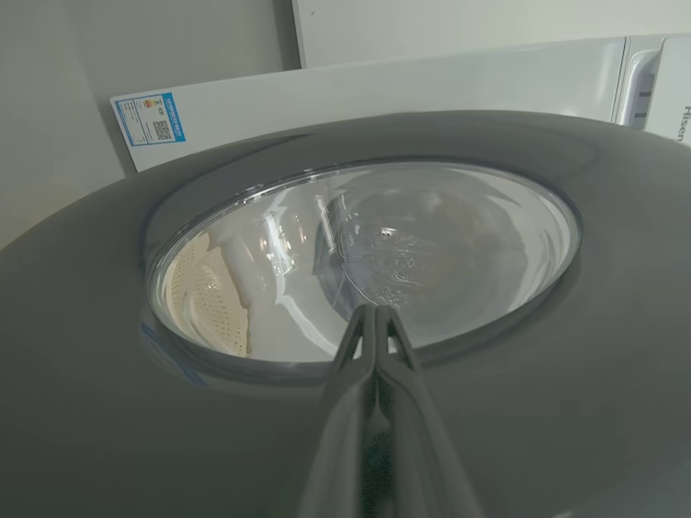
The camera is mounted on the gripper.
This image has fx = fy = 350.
In three-dimensional space, how far apart are the blue label located at (152,118) and the point at (282,118)?

17.6 cm

What distance separates the point at (282,118) from the camera?

42.1 cm

Give me the range from the camera to the blue label located at (152,118).

46.2 cm

For this image, determine the depth of the point at (473,96).

38.9 cm

please estimate depth for the point at (295,91)

41.2 cm

